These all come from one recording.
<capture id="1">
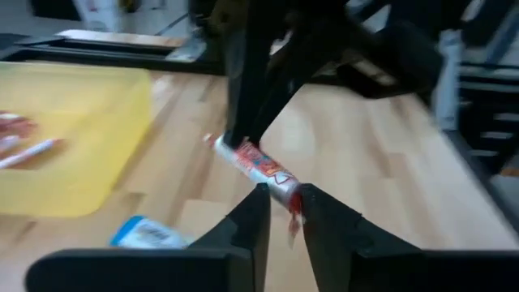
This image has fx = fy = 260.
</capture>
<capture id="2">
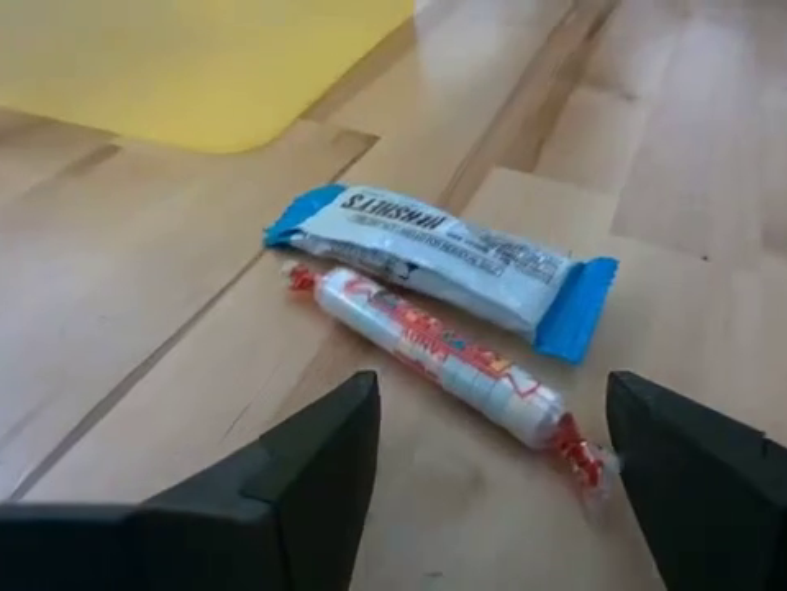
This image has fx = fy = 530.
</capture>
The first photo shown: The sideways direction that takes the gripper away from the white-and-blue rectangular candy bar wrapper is right.
